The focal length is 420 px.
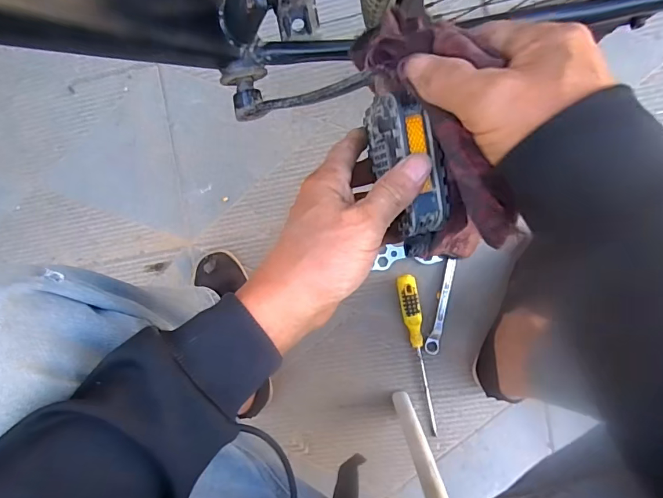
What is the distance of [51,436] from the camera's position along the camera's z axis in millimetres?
191

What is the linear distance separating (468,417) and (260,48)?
0.592 metres

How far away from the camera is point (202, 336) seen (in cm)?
21.7

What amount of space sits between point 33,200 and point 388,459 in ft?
2.391

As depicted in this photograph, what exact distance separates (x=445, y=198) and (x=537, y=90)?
85 mm

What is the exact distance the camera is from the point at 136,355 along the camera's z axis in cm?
20.9

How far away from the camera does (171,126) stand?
2.151 feet

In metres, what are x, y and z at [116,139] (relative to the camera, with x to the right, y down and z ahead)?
(-0.355, -0.180, 0.657)

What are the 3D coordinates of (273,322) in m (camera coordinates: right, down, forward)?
(-0.032, 0.040, 0.224)

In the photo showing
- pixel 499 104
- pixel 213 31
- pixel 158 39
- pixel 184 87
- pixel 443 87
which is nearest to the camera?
pixel 499 104

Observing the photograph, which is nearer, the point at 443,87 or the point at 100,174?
the point at 443,87

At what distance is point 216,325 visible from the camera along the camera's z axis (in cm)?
22.5

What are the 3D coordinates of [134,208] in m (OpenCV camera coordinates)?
(-0.328, -0.067, 0.661)

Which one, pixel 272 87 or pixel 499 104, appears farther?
pixel 272 87

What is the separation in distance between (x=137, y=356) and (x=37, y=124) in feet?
2.108

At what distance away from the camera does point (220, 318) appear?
22.9 cm

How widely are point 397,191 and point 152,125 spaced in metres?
0.550

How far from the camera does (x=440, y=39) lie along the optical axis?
0.786ft

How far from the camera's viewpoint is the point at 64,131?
65.6cm

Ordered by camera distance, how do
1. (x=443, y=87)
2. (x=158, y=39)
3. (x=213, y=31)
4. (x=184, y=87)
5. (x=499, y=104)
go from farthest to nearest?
1. (x=184, y=87)
2. (x=213, y=31)
3. (x=158, y=39)
4. (x=443, y=87)
5. (x=499, y=104)

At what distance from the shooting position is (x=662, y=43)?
66.2cm

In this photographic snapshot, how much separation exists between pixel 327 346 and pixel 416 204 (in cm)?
43.4

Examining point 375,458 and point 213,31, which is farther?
point 375,458
